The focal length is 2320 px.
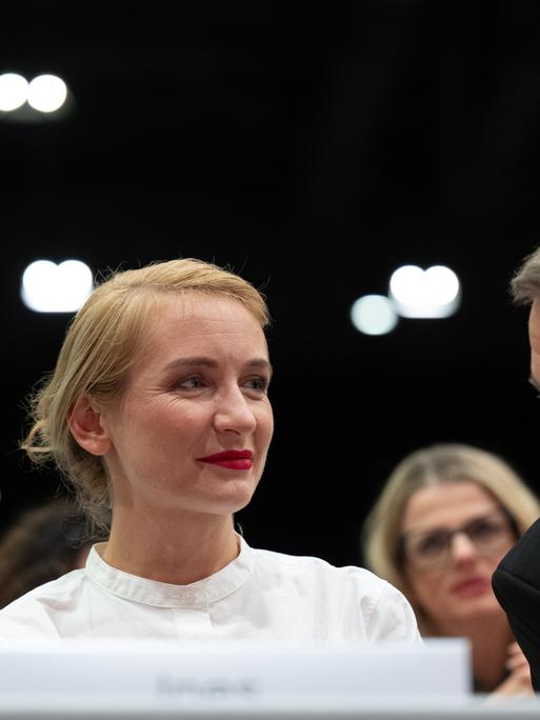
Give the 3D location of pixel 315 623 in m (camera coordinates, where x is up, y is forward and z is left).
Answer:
(-0.34, 3.01, -0.06)

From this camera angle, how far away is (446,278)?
10.6m

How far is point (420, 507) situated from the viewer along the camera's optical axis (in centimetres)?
504

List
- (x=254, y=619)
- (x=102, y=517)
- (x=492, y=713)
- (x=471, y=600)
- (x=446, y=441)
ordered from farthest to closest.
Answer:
(x=446, y=441), (x=471, y=600), (x=102, y=517), (x=254, y=619), (x=492, y=713)

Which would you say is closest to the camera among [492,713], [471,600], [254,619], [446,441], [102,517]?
[492,713]

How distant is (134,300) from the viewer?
10.4 ft

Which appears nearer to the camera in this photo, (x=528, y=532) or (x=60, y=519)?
(x=528, y=532)

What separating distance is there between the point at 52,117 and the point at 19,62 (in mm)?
769

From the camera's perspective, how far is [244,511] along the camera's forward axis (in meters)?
10.3

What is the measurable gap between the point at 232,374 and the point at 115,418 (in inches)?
7.9

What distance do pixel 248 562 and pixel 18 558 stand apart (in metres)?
2.04

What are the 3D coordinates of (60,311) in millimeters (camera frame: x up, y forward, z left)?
(218, 10328, 932)

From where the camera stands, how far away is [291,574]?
314 cm

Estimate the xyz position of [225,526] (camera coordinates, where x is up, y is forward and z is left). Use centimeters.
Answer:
(-22, 309, 6)

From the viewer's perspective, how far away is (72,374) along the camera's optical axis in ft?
10.6

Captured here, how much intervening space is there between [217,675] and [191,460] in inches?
48.4

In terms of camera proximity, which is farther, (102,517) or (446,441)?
(446,441)

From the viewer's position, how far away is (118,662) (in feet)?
5.59

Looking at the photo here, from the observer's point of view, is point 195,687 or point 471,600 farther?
point 471,600

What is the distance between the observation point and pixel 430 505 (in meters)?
5.01

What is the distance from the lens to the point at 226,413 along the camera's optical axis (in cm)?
291

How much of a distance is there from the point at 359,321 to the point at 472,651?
5.99 metres

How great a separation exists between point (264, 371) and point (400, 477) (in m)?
2.17
